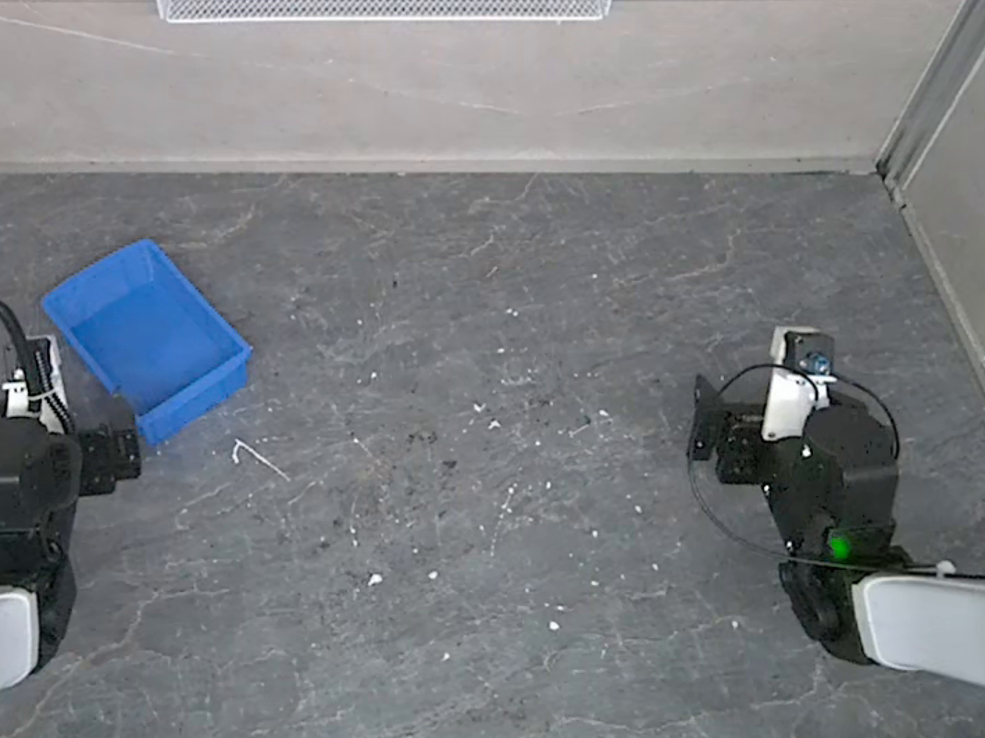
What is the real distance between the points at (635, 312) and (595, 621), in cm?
35.2
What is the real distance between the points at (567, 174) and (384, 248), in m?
0.252
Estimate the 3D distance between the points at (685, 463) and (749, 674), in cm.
20.0
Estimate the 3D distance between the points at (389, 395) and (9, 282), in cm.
44.6
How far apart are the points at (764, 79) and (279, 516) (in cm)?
74.7
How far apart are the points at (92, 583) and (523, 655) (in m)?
0.385
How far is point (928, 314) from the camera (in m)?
1.111
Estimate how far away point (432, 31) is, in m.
1.121
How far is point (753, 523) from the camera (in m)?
0.948
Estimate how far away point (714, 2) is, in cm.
108.8
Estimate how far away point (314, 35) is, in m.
1.133
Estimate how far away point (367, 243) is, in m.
1.167
